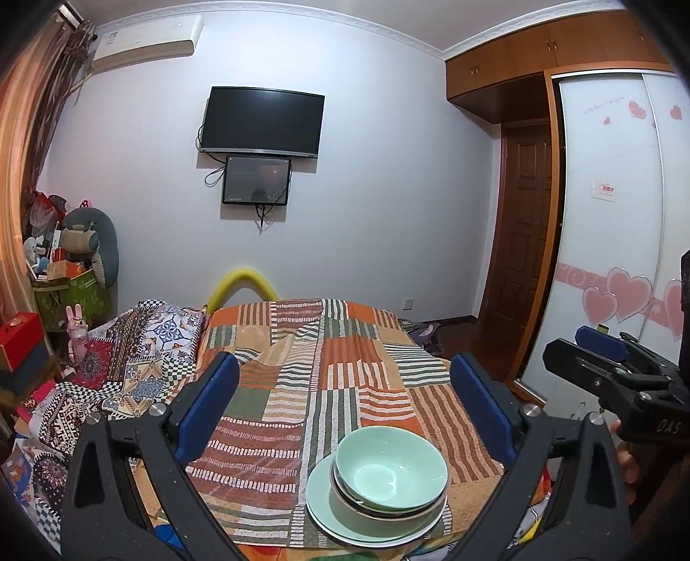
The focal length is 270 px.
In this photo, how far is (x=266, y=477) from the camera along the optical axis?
1.019 feet

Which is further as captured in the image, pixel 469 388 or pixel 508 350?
pixel 508 350

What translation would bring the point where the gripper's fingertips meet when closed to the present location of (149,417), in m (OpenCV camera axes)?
(-0.065, 0.011, -0.069)

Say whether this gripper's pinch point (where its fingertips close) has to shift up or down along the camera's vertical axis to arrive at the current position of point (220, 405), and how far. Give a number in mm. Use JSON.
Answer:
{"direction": "down", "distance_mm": 18}

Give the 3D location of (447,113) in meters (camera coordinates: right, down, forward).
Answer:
(0.855, -1.391, 1.800)

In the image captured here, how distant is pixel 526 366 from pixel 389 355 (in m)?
1.17

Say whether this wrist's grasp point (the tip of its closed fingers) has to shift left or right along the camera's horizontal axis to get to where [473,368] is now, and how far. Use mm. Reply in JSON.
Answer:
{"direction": "right", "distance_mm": 55}

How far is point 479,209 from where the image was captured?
2167 mm

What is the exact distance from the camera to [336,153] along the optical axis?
1595mm

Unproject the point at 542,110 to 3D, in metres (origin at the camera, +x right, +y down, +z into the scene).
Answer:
(1.544, -1.323, 1.325)

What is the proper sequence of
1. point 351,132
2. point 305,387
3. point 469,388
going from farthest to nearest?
point 351,132 > point 305,387 > point 469,388

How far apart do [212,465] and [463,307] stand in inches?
99.10

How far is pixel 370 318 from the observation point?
986mm

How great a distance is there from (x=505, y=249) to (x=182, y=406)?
2.50 m

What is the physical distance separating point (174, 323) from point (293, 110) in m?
1.34

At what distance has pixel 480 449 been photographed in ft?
1.19

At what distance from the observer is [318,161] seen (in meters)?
1.57

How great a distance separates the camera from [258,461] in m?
0.34

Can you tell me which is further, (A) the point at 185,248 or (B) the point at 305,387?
(A) the point at 185,248

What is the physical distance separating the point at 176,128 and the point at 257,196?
72.7 centimetres

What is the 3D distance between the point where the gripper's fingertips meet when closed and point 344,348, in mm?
633

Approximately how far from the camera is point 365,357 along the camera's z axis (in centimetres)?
68.6

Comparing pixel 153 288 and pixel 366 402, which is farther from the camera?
pixel 153 288

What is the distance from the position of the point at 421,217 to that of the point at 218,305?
1592mm

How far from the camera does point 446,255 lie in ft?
7.06

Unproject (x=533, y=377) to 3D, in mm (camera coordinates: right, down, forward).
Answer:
(1116, 588, 1213)

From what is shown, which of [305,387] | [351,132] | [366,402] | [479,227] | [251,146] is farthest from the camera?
[479,227]
